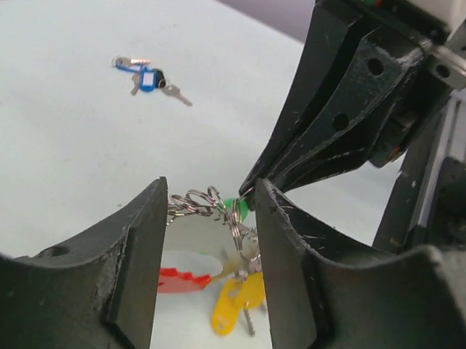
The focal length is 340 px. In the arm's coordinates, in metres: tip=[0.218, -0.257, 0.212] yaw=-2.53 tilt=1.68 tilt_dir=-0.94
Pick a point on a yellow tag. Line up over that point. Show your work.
Yellow tag: at (239, 295)
Where the gripper would land: (169, 339)
Gap right in the image ~ 0.055 m
Gap up in the image ~ 0.030 m
Image right, in the arm's axes = (cos(yaw), sin(yaw)) = (cos(-2.53), sin(-2.53)) = (-0.819, -0.574)
Image up, in the arm's axes = (-sin(yaw), cos(yaw)) = (0.574, -0.819)
Move = gap right * image right + gap up * image up = 0.055 * (-0.819, -0.574) + 0.030 * (0.574, -0.819) = (-0.028, -0.056) m
Goal = tip + move = (0.218, -0.257) + (-0.028, -0.056) = (0.190, -0.313) m
Length of the move = sqrt((-0.028)**2 + (-0.056)**2) = 0.063 m
Already lined up (within 0.02 m)? 0.063 >= 0.02, so no
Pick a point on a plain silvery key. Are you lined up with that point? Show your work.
Plain silvery key: at (172, 90)
Where the gripper would land: (169, 339)
Gap right in the image ~ -0.028 m
Gap up in the image ~ 0.337 m
Image right, in the arm's axes = (cos(yaw), sin(yaw)) = (cos(-2.53), sin(-2.53)) = (-0.819, -0.574)
Image up, in the arm's axes = (-sin(yaw), cos(yaw)) = (0.574, -0.819)
Move = gap right * image right + gap up * image up = -0.028 * (-0.819, -0.574) + 0.337 * (0.574, -0.819) = (0.216, -0.260) m
Goal = tip + move = (0.218, -0.257) + (0.216, -0.260) = (0.434, -0.517) m
Length of the move = sqrt(0.216**2 + (-0.260)**2) = 0.338 m
Lined up (within 0.02 m)? 0.338 >= 0.02, so no
